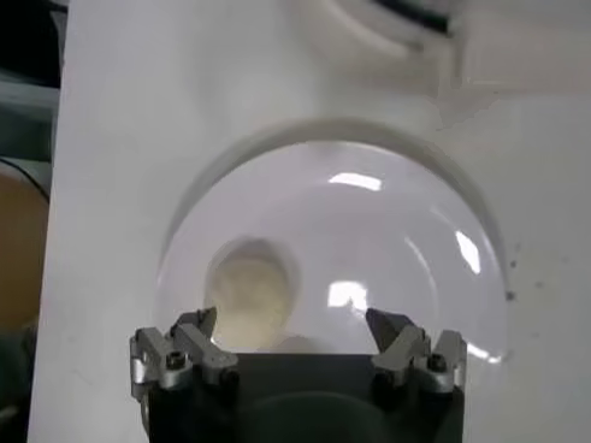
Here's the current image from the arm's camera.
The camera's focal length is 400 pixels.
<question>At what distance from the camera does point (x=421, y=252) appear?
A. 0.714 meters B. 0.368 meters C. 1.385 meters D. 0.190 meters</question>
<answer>B</answer>
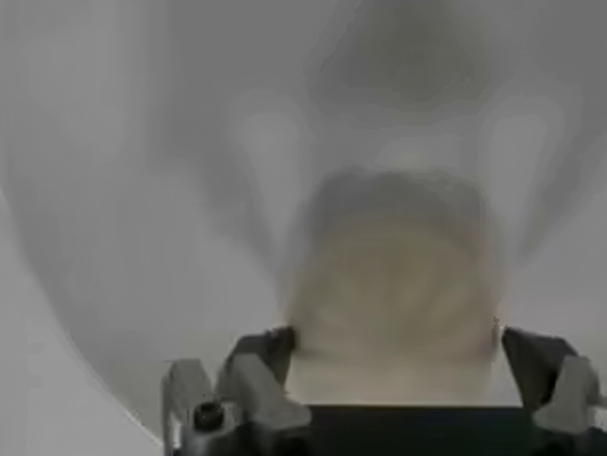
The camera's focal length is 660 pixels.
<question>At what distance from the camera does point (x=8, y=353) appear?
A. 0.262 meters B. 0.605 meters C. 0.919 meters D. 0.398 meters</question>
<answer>A</answer>
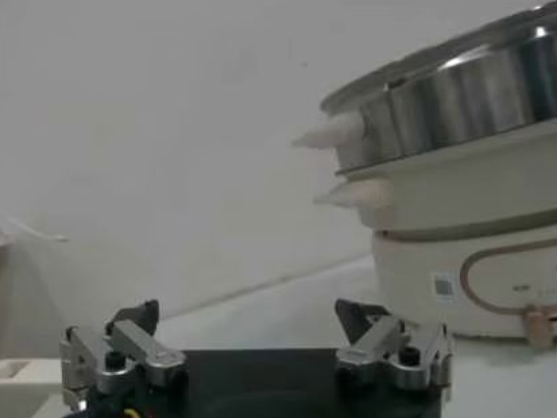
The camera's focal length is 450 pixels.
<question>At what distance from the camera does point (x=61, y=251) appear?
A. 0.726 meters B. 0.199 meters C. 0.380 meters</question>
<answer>A</answer>
